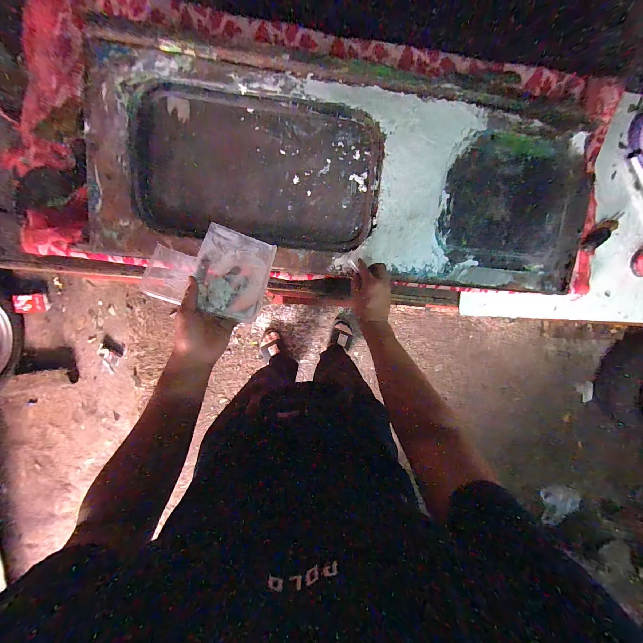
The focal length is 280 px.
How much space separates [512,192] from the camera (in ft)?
1.937

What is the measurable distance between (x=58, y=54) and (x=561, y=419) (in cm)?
230.2

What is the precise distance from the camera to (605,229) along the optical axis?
2.214ft

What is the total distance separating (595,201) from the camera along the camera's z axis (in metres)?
0.714

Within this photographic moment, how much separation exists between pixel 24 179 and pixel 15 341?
1018mm

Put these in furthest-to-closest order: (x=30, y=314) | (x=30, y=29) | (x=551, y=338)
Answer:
1. (x=551, y=338)
2. (x=30, y=314)
3. (x=30, y=29)

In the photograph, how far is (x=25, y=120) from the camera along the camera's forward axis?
20.92 inches

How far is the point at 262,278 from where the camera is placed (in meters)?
0.467

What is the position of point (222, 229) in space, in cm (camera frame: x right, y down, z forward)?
(-16.5, -15.3, 47.0)

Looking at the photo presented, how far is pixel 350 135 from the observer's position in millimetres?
551

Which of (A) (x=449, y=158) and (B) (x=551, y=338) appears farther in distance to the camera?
(B) (x=551, y=338)

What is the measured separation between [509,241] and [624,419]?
1442mm

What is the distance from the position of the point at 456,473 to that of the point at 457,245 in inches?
46.06

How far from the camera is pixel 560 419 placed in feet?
5.057

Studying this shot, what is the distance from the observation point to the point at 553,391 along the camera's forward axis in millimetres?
1509

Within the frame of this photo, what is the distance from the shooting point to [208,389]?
1.285 meters

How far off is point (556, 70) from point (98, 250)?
3.432 ft

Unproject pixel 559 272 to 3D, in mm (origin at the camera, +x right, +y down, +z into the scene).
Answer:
(529, -108, 628)

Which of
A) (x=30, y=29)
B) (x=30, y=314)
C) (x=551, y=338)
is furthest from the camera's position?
(x=551, y=338)

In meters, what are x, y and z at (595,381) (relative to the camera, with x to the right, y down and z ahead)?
(1.431, 0.315, 1.473)

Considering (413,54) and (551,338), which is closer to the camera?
(413,54)

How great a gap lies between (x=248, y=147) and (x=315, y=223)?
187mm

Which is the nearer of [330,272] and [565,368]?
[330,272]
